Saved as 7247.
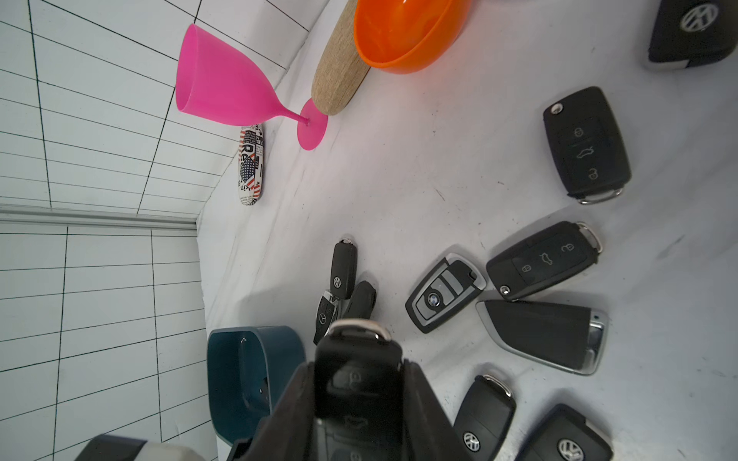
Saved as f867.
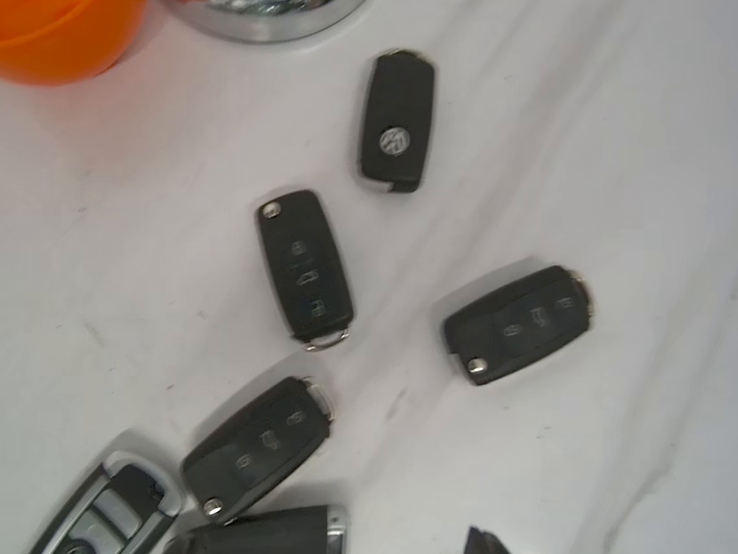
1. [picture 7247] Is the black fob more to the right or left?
right
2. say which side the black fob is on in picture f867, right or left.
left
